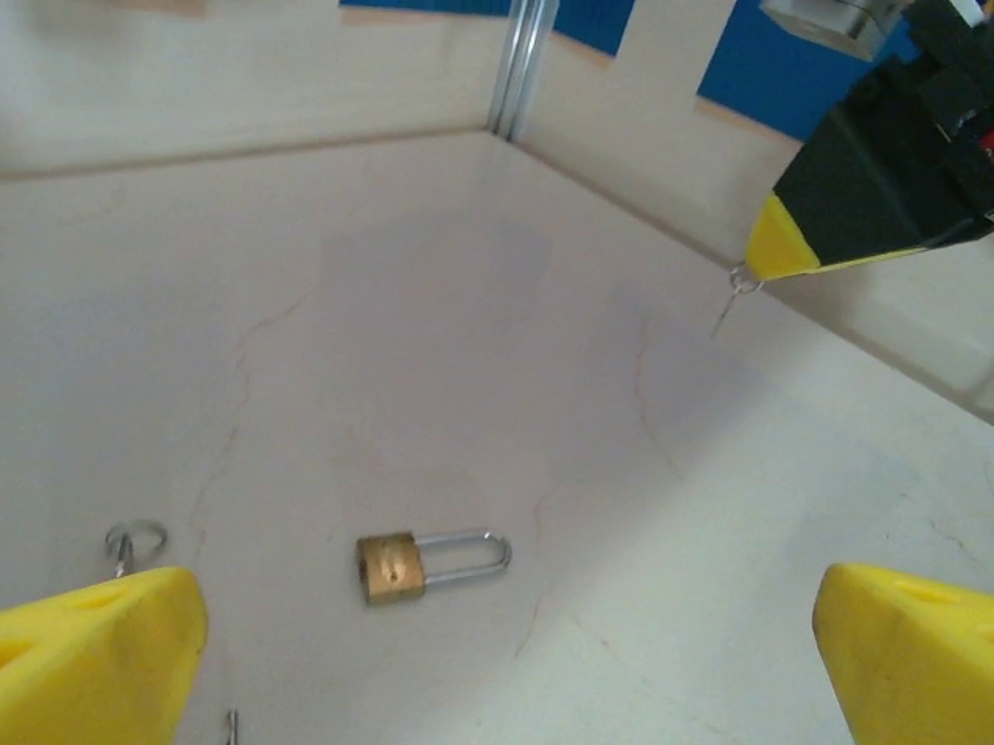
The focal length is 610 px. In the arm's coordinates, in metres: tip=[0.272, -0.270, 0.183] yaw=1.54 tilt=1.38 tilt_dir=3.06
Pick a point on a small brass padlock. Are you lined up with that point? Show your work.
Small brass padlock: pixel (396, 567)
Spot straight below the gripper: below the picture
Gap right in the picture ≈ -0.010 m
Gap up in the picture ≈ 0.110 m
Picture right, in the arm's axes = (cos(yaw), sin(yaw)) = (cos(1.54), sin(1.54)) = (0.031, 1.000)
Picture up, in the arm's axes = (-sin(yaw), cos(yaw)) = (-1.000, 0.031)
Move = gap right · picture right + gap up · picture up = -0.010 · (0.031, 1.000) + 0.110 · (-1.000, 0.031) = (-0.110, -0.007) m
New position = tip + move = (0.272, -0.270) + (-0.110, -0.007) = (0.162, -0.277) m
Distance to move = √((-0.110)² + (-0.007)²) = 0.110 m
Lined up (within 0.02 m)? 0.110 ≥ 0.02, so no
